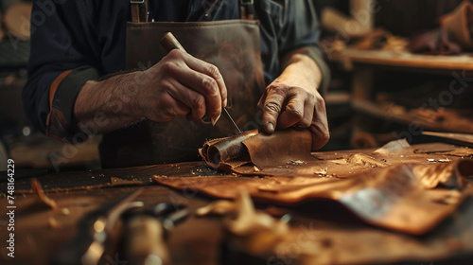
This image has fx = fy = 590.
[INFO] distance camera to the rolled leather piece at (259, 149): 3.5 ft
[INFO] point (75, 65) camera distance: 4.1 ft
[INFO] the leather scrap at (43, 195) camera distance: 2.8 ft
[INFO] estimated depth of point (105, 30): 4.1 ft
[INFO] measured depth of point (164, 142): 4.1 ft
